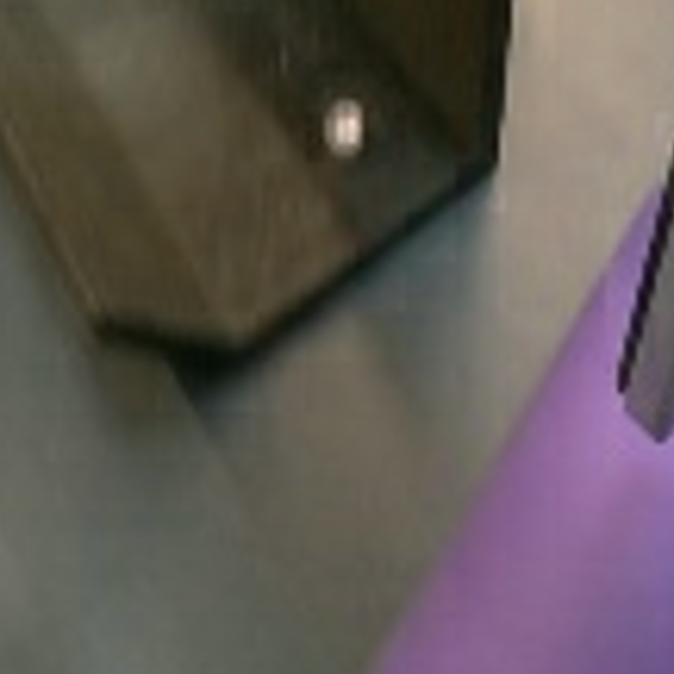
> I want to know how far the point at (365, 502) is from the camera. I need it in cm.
20.7 cm.
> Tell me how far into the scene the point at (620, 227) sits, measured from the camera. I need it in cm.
23.5 cm.
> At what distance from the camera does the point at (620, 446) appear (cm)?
15.6 cm.
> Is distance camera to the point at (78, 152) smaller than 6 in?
No.
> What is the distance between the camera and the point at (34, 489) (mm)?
212 mm.
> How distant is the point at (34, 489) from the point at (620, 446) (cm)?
12.5 cm.
